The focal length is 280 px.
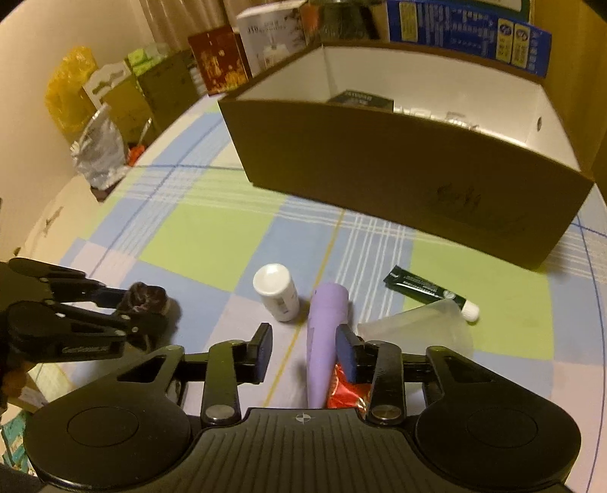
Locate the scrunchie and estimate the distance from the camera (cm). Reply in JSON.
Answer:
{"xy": [146, 298], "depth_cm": 22.0}

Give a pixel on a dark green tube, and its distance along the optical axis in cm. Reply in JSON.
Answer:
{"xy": [424, 290], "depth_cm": 21.1}

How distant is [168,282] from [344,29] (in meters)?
0.482

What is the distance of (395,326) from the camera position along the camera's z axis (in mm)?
185

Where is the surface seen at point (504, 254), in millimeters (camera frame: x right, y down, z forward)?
(189, -7, 216)

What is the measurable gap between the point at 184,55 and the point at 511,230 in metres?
1.592

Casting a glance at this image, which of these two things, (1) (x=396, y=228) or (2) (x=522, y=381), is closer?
(2) (x=522, y=381)

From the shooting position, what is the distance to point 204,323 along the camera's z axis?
240 millimetres

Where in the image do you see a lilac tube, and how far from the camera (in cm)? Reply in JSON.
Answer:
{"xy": [326, 325], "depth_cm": 18.7}

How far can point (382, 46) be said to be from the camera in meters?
0.313

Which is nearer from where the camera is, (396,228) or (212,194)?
(396,228)

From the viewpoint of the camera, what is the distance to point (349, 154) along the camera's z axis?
22.8 centimetres

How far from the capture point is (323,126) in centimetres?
21.5

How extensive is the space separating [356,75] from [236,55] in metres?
0.284

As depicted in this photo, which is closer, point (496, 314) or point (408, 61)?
point (496, 314)

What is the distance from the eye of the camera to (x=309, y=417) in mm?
57

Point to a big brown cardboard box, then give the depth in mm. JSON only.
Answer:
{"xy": [398, 170], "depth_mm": 214}

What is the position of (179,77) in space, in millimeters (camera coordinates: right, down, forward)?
(-601, -907, 1075)

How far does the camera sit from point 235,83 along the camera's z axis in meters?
0.538

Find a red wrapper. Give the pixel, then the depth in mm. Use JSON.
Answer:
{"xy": [347, 392], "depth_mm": 149}

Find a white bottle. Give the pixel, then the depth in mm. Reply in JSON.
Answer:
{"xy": [276, 292], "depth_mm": 192}

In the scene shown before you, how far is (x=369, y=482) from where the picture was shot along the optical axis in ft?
0.122

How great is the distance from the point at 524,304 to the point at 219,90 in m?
0.684
